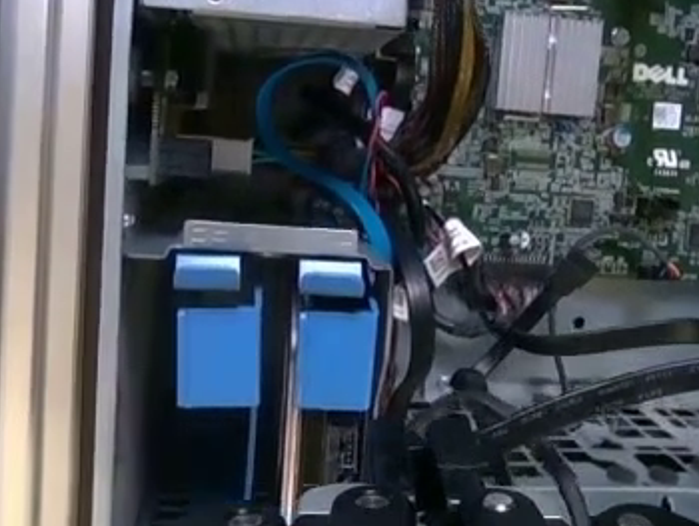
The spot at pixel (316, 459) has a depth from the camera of two hundred seventeen millimetres.
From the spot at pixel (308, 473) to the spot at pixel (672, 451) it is one hundred seventy-eight millimetres.
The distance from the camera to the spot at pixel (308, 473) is two hundred seventeen millimetres.
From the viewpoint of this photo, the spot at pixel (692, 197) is three hundred fifty-three millimetres away.
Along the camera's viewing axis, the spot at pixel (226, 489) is three hundred fourteen millimetres out.
